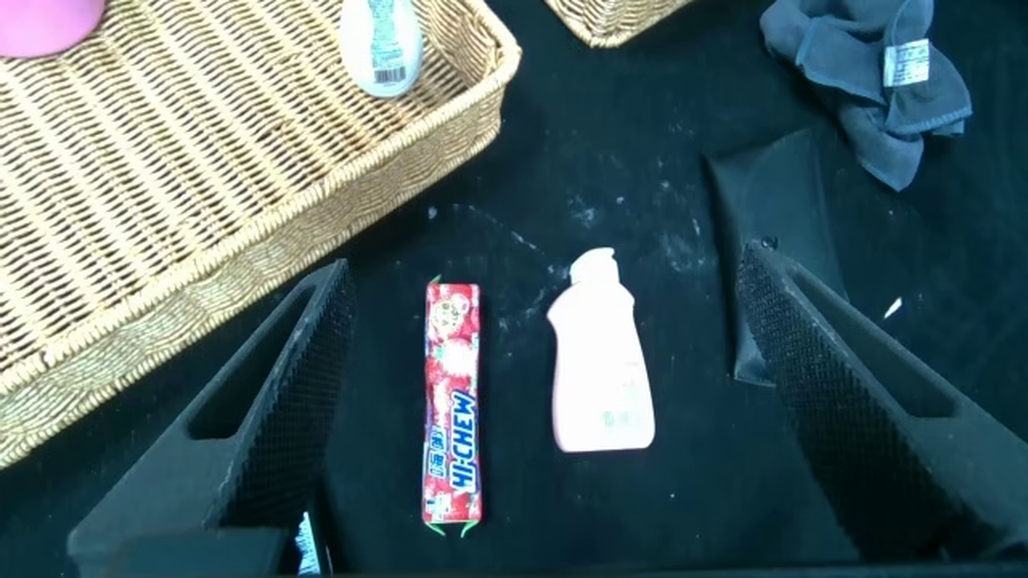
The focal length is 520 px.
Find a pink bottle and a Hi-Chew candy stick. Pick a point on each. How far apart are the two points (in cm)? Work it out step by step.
Pink bottle: pixel (599, 373), depth ≈ 28.0 cm
Hi-Chew candy stick: pixel (453, 400), depth ≈ 27.4 cm
Difference across the image ≈ 7.9 cm
Depth difference = 28.0 - 27.4 = 0.6 cm
Total distance = √(difference across the image² + depth difference²) = √(7.9² + 0.6²) = 7.9 cm
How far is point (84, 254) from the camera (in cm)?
28.0
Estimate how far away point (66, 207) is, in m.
0.286
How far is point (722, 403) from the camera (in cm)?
31.5
